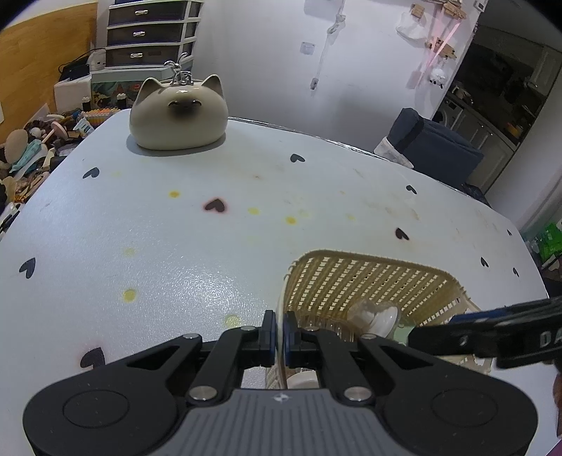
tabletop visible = YES
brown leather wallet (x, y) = No brown leather wallet visible
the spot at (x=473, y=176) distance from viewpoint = 71 inches
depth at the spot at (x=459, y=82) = 81 inches
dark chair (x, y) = (x=432, y=147)
